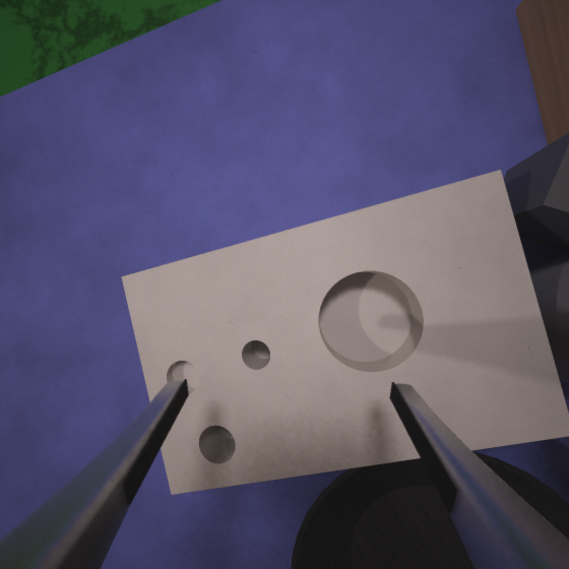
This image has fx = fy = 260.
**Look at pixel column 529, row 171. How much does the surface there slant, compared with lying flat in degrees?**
90°

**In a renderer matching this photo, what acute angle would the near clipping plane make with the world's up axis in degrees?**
82°

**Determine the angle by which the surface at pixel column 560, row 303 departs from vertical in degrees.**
1°

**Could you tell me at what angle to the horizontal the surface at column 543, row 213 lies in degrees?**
90°

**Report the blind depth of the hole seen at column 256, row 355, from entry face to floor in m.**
0.019 meters

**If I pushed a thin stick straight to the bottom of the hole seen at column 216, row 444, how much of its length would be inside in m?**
0.022 meters

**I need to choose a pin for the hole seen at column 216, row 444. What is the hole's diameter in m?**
0.020 meters

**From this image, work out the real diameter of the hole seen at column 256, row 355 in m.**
0.015 meters

